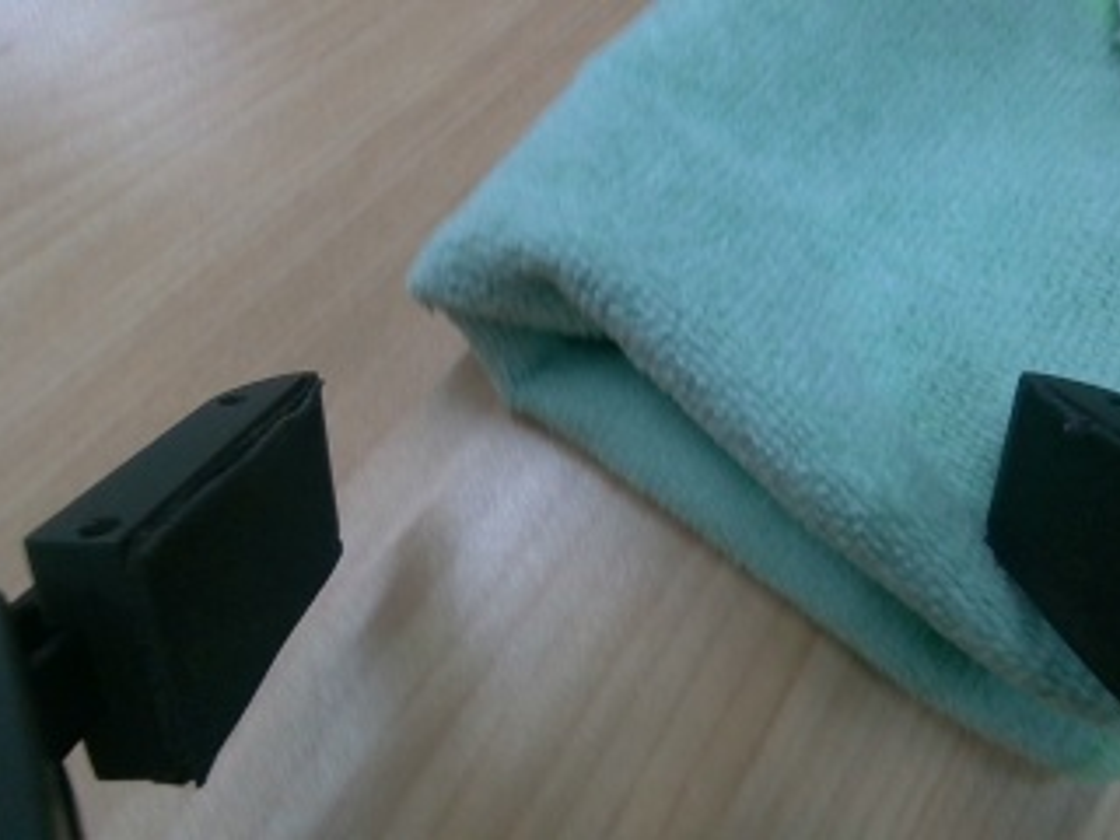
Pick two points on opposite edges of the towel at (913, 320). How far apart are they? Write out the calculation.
Real span ≈ 11.0 cm
Opposite edges: (741, 562), (1111, 43)
Span in the image = sqrt((1111 - 741)^2 + (562 - 43)^2) = 637 px
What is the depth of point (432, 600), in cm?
11.7
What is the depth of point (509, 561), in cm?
11.9
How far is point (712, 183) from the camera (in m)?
0.10
